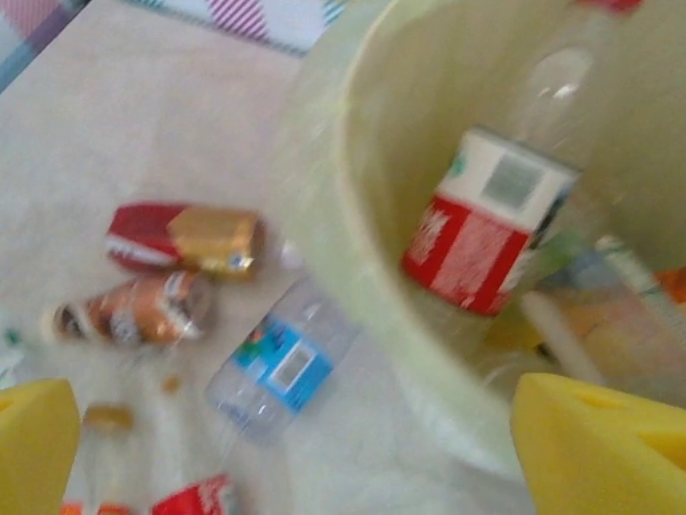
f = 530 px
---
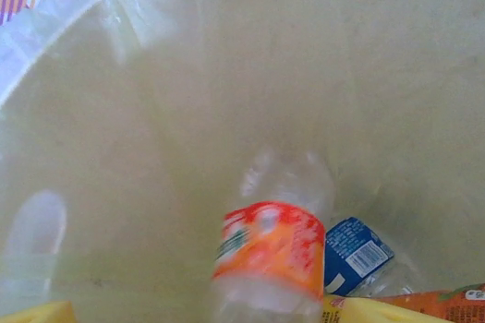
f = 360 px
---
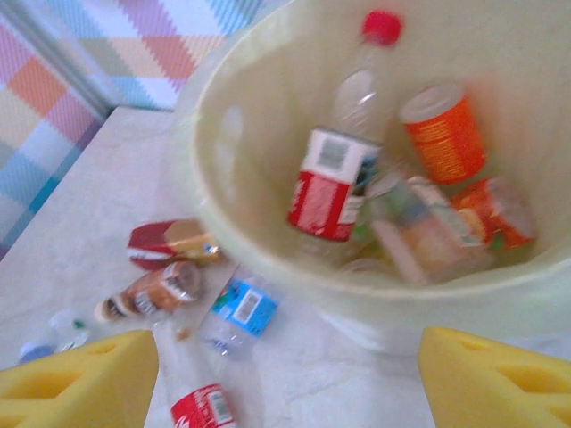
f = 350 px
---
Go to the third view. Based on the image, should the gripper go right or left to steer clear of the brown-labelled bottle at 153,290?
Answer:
Right.
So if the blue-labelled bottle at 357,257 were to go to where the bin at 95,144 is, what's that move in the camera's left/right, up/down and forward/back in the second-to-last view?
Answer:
17.2 centimeters to the left, 7.7 centimeters up and 14.3 centimeters back.
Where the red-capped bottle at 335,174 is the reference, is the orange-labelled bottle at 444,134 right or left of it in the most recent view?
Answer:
Right.
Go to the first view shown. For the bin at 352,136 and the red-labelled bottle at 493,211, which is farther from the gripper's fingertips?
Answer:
The red-labelled bottle.
